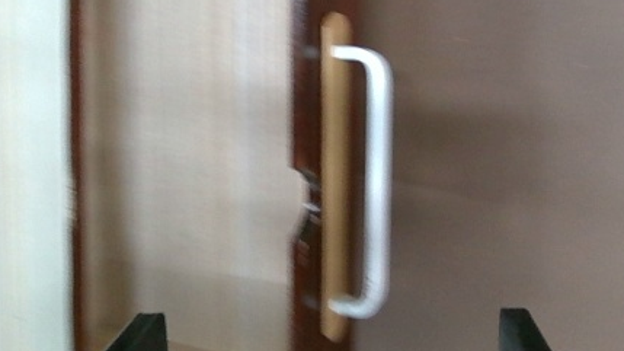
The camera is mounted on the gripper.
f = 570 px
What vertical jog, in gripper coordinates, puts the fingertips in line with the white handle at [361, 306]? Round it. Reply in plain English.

The gripper's vertical error to the white handle at [361, 306], expressed in its own frame, is 0.11 m down.

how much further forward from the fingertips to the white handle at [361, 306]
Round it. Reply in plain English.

Only counting the approach direction, the white handle at [361, 306] is forward of the fingertip plane by 0.19 m.

